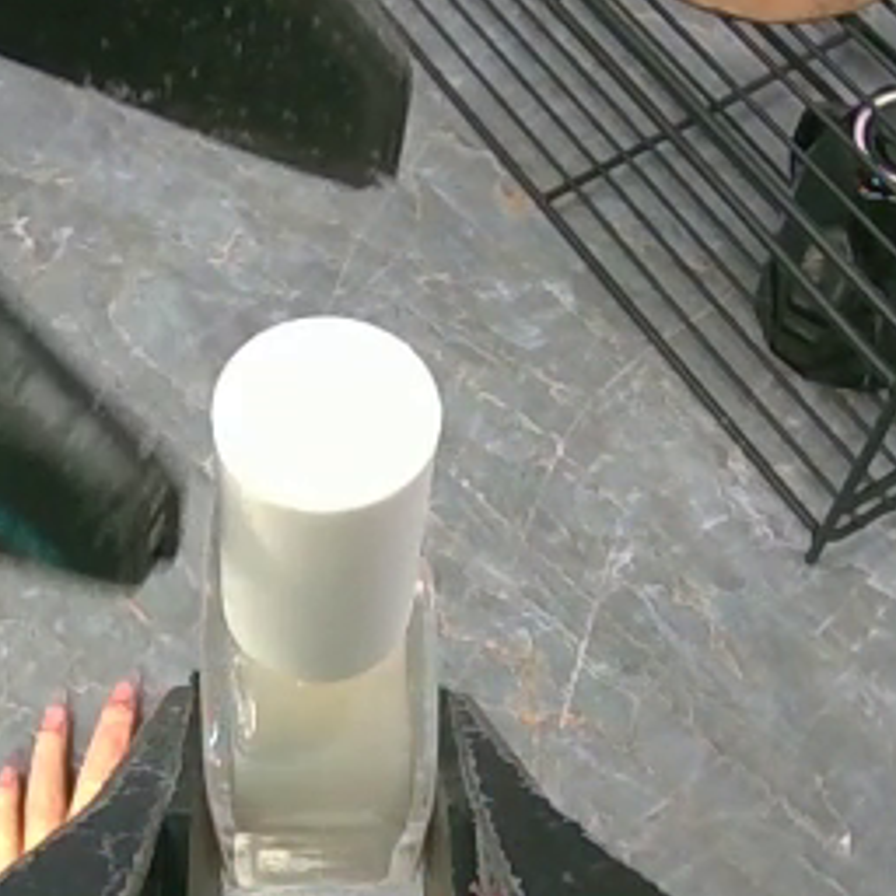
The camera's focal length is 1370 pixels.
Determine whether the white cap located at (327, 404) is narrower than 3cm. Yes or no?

yes

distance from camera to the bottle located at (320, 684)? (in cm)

12cm

